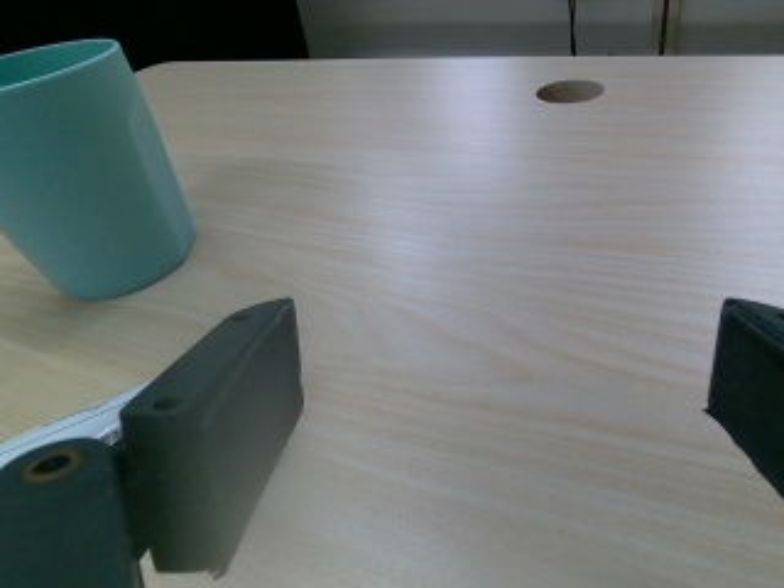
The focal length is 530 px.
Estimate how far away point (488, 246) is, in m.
0.249
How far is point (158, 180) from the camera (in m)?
0.254
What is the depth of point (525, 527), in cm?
14.4
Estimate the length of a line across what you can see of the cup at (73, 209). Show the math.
Actual size ≈ 12.7 cm
Endpoints: (14, 56), (107, 298)
Size in pixels = √((107 - 14)² + (298 - 56)²) = 259 px
